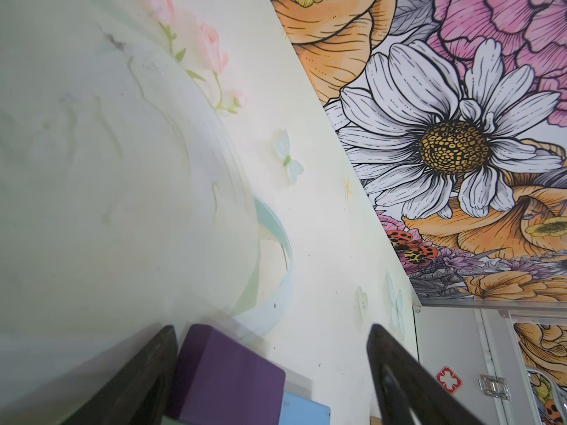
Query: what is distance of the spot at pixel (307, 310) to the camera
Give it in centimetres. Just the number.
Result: 18.9
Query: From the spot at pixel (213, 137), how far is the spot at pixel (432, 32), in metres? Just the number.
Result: 0.263
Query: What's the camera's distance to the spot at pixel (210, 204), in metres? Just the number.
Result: 0.125
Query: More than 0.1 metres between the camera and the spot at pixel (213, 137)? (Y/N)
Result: Y.
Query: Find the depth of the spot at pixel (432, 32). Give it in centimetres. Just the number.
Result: 24.8
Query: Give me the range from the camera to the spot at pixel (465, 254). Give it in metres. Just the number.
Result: 0.543
